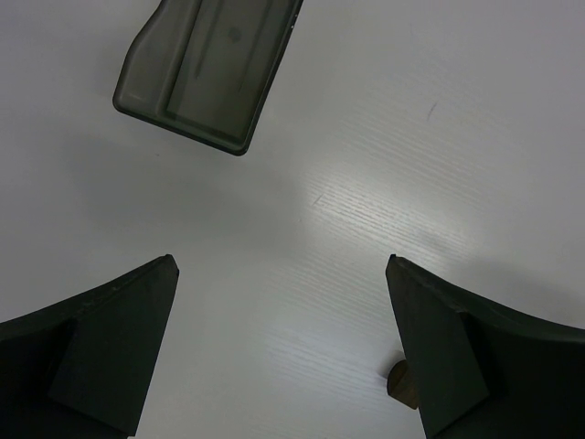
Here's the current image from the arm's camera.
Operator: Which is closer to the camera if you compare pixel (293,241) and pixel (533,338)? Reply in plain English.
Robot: Pixel (533,338) sits closer.
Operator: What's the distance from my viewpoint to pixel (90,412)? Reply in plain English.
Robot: Looks like 4 in.
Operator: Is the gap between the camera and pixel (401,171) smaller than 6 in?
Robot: No
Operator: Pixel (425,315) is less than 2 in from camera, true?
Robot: No
